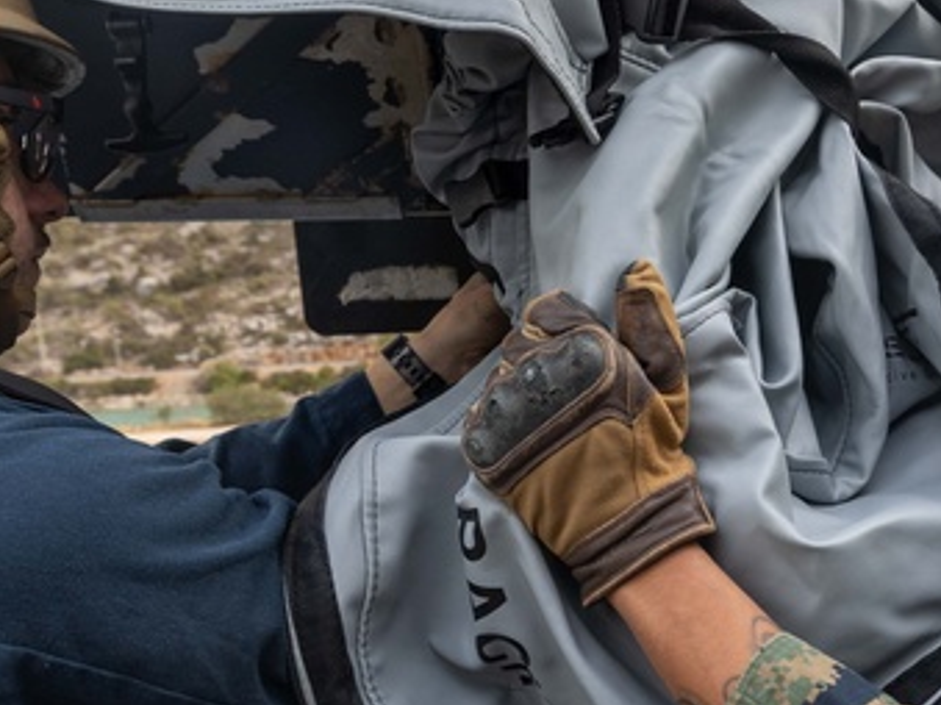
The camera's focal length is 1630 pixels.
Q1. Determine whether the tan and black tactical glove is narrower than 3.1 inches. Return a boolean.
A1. false

